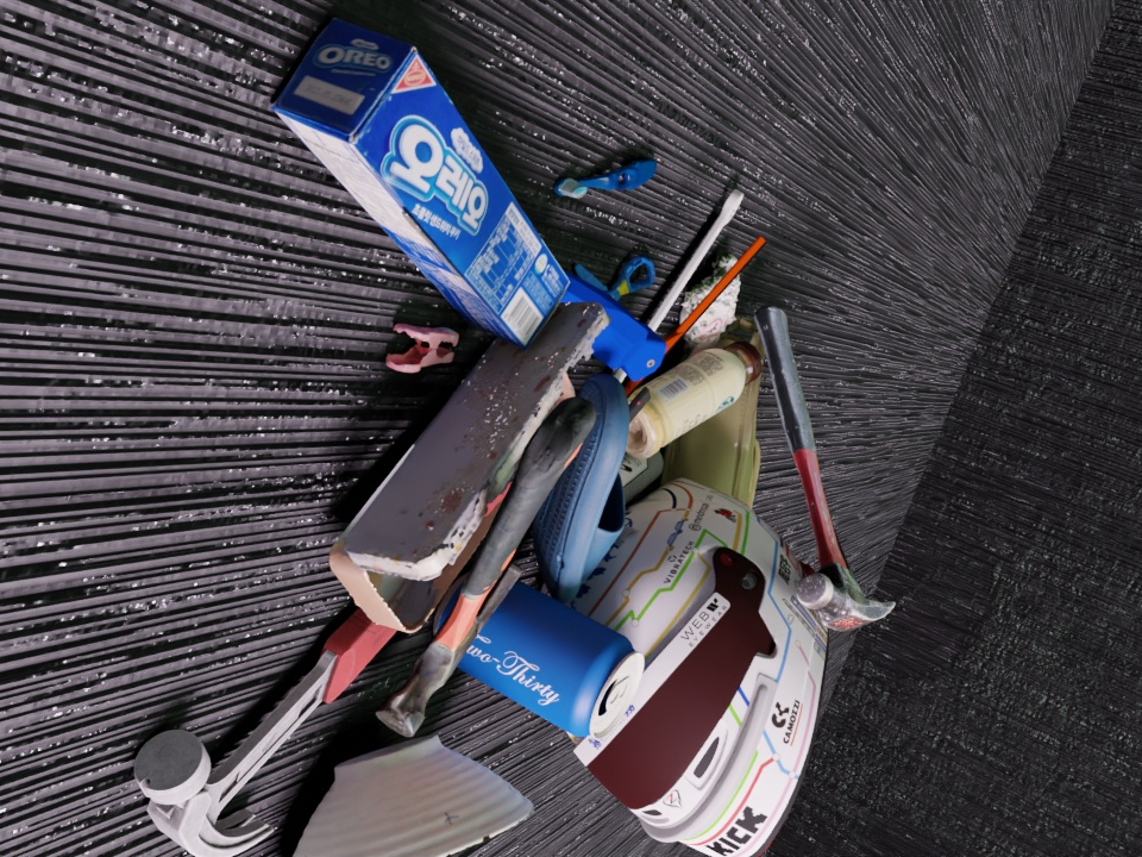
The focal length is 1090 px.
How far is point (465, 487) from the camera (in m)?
0.63
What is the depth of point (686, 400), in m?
0.94
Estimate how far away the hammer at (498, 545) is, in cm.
63.5
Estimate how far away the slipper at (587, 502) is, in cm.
81.0
